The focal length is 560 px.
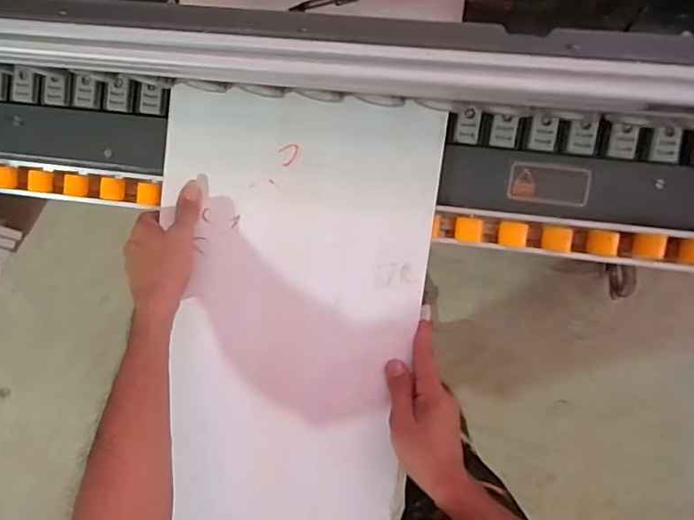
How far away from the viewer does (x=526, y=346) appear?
56.36 inches

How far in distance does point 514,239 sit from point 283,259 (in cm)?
24.8

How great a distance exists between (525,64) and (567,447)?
3.876 feet

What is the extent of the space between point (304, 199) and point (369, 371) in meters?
0.197

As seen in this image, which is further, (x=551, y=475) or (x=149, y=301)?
(x=551, y=475)

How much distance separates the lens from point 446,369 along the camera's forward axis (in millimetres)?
1445

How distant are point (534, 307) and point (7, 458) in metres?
1.420

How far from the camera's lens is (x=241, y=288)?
59.8cm

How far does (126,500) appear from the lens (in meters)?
0.416

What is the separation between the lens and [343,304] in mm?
608

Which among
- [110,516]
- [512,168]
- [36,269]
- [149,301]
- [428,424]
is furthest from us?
[36,269]

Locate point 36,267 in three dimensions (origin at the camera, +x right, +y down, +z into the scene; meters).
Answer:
(-0.811, 0.020, 1.340)

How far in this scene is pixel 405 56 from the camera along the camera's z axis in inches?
20.84

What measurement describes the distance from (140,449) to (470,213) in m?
0.417

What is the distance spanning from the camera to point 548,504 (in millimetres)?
1456

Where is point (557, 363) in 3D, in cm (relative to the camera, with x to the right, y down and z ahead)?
(48.4, 24.4, 142.8)

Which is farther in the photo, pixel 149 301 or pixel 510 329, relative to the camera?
pixel 510 329

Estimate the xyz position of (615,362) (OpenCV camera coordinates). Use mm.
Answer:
(594, 232, 1391)

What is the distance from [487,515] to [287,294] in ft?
0.918

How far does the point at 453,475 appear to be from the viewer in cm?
55.6

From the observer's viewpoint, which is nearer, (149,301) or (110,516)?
(110,516)

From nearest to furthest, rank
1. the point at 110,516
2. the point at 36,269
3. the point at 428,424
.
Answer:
the point at 110,516
the point at 428,424
the point at 36,269

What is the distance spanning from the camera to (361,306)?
1.993ft
